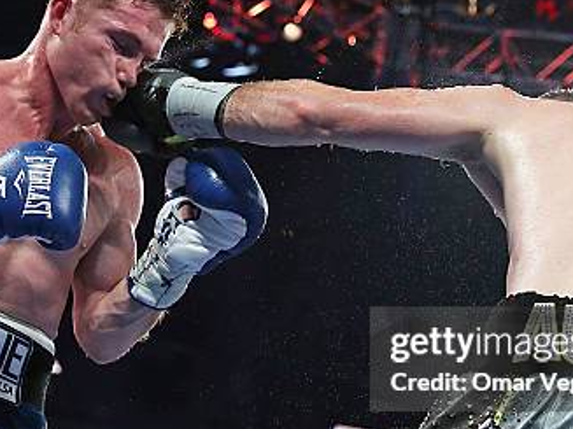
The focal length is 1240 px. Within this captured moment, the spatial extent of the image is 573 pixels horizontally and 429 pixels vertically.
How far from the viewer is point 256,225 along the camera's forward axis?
7.57ft

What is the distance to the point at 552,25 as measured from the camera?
5791 mm

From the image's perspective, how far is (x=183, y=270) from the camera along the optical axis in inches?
91.1

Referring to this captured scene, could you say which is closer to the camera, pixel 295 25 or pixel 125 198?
pixel 125 198

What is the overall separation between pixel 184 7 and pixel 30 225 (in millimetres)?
822

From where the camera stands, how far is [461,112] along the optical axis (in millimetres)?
1801

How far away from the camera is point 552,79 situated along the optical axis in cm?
588

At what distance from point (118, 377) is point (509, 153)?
744 centimetres

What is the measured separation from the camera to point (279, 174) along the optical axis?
6.76 m

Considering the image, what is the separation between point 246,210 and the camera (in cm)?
227

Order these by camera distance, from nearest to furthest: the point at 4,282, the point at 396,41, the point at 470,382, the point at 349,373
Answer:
the point at 470,382, the point at 4,282, the point at 396,41, the point at 349,373

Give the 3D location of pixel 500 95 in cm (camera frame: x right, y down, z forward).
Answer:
(32, -18, 183)

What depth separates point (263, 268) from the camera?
295 inches

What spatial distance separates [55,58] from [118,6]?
17 centimetres

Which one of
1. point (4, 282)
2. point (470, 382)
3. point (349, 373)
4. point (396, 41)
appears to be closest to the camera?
point (470, 382)

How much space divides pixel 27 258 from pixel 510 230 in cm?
94

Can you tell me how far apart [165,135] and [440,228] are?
12.8ft

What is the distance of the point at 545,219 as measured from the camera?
1.71 m

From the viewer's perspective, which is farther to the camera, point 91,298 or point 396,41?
point 396,41

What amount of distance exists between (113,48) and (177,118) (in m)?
0.37

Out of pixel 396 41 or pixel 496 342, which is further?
pixel 396 41

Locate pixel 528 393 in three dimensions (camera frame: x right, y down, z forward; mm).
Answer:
(312, 231, 1598)

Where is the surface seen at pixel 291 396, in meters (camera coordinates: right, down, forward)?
(0.03, 1.10, 7.47)
